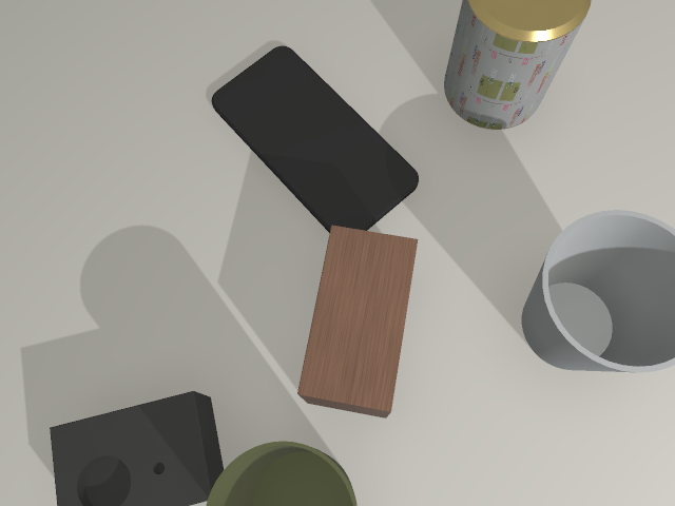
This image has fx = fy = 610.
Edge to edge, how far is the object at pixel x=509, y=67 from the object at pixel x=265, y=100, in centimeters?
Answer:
6 cm
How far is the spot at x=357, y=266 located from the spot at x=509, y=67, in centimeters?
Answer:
16 cm
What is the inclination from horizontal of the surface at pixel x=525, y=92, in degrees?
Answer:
90 deg
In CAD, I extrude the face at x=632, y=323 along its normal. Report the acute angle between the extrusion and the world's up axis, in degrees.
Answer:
82 deg
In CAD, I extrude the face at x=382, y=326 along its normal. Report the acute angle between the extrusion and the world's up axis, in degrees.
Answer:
0 deg
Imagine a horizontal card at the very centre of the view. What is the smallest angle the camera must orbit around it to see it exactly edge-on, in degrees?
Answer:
72 deg
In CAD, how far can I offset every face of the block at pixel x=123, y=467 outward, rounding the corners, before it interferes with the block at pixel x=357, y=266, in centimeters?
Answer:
6 cm
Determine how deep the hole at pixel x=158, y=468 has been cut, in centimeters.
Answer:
1 cm
